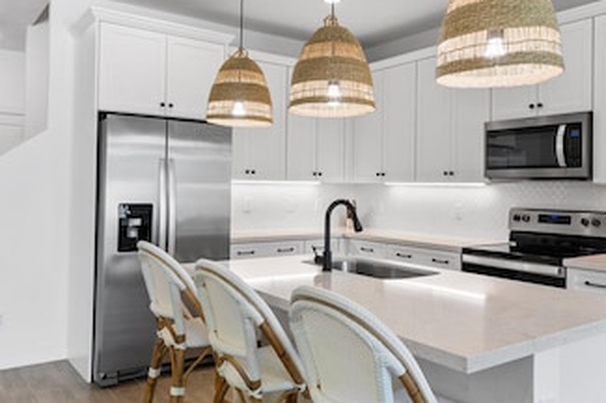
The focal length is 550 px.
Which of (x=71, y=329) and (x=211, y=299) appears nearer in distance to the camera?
(x=211, y=299)

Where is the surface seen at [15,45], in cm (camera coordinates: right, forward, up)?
(-308, 599, 169)

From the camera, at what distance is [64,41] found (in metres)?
4.24

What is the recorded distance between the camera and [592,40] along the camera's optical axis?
3.39m

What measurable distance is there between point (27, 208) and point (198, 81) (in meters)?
1.59

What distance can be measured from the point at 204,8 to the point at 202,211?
5.53ft

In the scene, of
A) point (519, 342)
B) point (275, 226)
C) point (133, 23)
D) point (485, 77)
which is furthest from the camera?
point (275, 226)

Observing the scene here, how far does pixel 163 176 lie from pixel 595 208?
3041 millimetres

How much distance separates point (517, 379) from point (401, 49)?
4304 mm

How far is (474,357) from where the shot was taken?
1.28m

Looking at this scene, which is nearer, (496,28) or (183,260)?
(496,28)

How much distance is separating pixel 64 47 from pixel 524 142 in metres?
3.50

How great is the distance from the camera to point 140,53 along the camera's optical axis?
13.1ft

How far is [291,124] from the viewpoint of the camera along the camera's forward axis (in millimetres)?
5032

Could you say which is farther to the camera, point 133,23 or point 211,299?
point 133,23

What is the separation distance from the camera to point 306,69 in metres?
2.17

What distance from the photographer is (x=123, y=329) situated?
389 cm

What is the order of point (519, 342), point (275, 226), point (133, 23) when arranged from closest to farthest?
point (519, 342)
point (133, 23)
point (275, 226)

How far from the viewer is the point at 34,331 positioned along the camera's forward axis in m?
4.29

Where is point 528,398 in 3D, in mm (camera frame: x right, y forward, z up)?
(625, 1519, -541)

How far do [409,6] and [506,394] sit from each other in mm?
3464

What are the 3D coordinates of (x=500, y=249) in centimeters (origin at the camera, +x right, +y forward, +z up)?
(141, 386, -33)

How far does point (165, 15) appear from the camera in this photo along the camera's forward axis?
463cm
